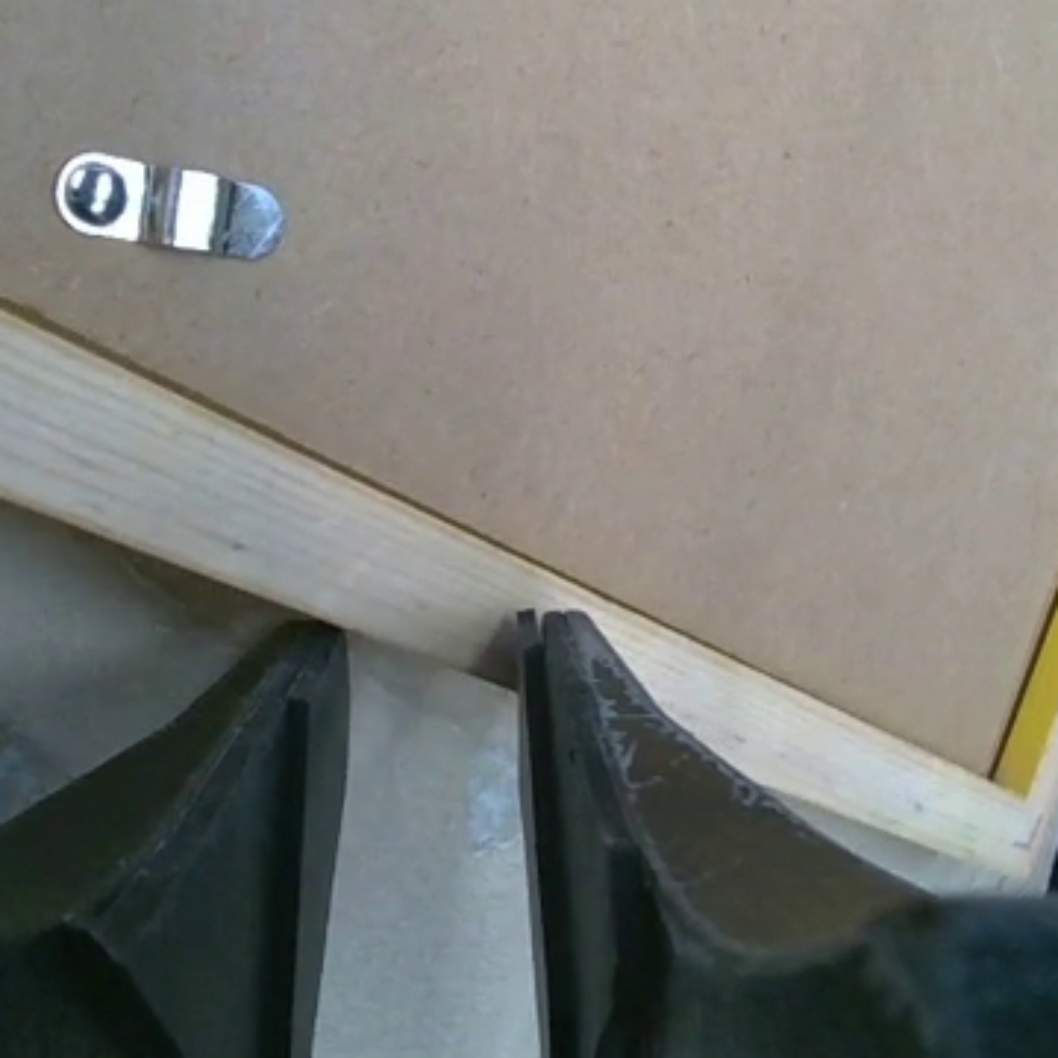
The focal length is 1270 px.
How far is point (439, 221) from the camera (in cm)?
14.9
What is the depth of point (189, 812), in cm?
8.6
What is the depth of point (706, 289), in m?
0.177
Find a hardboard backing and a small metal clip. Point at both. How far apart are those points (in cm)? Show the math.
Hardboard backing: at (706, 24), depth: about 17.0 cm
Small metal clip: at (168, 207), depth: about 12.8 cm
Difference in the image plane: about 6.9 cm
Depth difference = 17.0 - 12.8 = 4.2 cm
Straight-line distance = sqrt(difference in the image plane^2 + depth difference^2) = sqrt(6.9^2 + 4.2^2) = 8.1 cm
